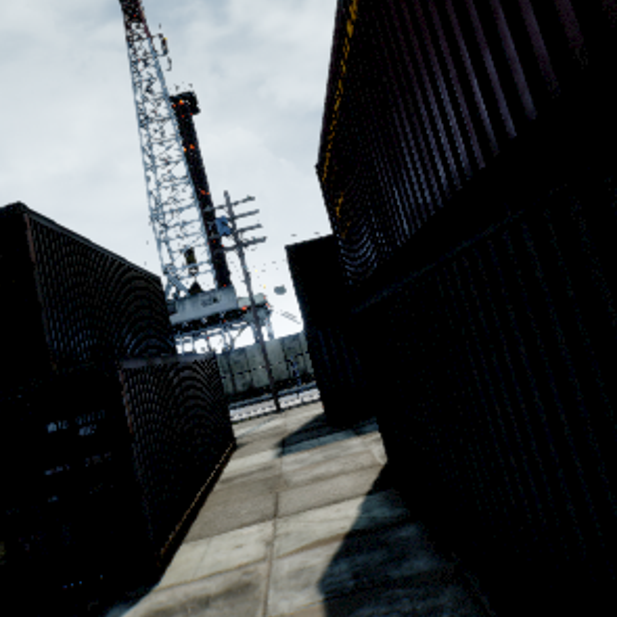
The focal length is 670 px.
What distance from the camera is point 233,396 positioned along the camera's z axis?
4525 centimetres

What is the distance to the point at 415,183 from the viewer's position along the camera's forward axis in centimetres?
585

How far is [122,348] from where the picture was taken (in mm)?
16136

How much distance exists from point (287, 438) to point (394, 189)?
14640mm

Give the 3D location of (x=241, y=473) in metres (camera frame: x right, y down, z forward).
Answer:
(-1.58, 3.75, 16.25)

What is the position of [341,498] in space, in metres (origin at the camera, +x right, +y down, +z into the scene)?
(0.53, 2.97, 11.24)

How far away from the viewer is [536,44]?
2.92 meters

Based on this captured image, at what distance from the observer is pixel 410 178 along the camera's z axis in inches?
238

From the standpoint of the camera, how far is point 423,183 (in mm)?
5570

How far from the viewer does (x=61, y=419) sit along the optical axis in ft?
31.0

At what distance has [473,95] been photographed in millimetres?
3909

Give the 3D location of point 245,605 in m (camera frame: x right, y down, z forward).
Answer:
(-0.68, 3.11, 7.61)

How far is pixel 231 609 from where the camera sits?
24.9ft

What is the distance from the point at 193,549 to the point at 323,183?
280 inches

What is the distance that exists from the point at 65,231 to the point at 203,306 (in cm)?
3580
